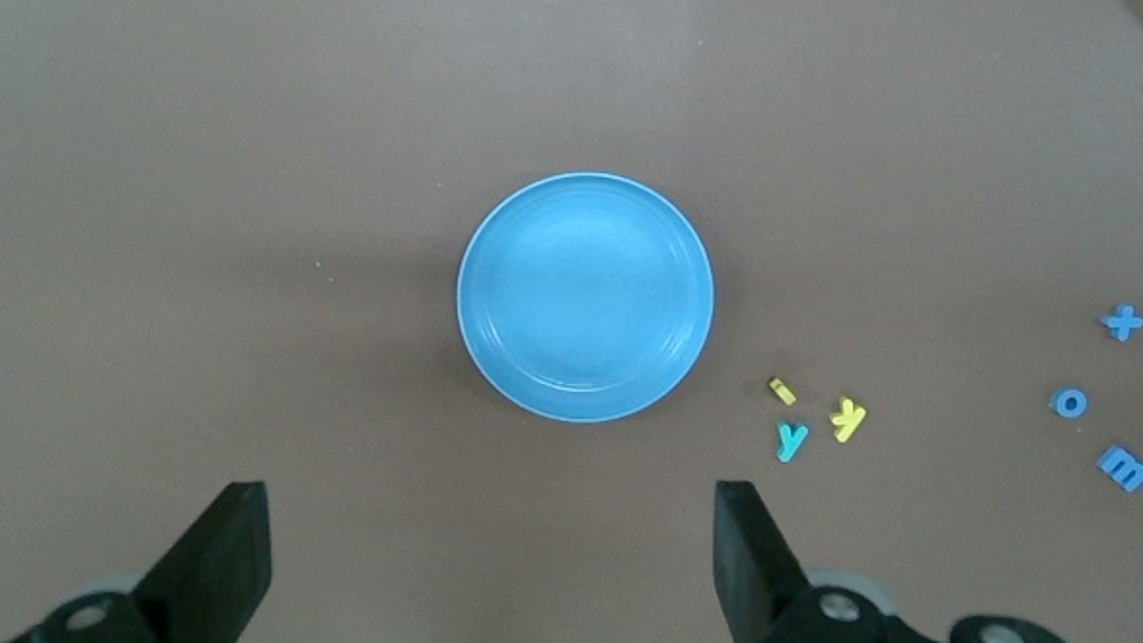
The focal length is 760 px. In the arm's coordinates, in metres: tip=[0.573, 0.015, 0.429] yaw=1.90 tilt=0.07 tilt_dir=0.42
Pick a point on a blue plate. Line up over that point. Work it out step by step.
Blue plate: pixel (585, 281)
Spot straight below the gripper: (524, 204)
Offset right in the picture ≈ 0.047 m
Offset up in the picture ≈ -0.065 m
Picture right, in the arm's axes = (cos(yaw), sin(yaw)) = (cos(1.90), sin(1.90)) = (-0.323, 0.946)
Picture up, in the arm's axes = (-sin(yaw), cos(yaw)) = (-0.946, -0.323)
Move = offset right · picture right + offset up · picture up = 0.047 · (-0.323, 0.946) + (-0.065) · (-0.946, -0.323) = (0.046, 0.065) m
Goal = tip + move = (0.573, 0.015) + (0.046, 0.065) = (0.619, 0.080) m
Distance to move = √(0.046² + 0.065²) = 0.080 m
Lined up before moving (within 0.02 m)? 0.080 ≥ 0.02, so no
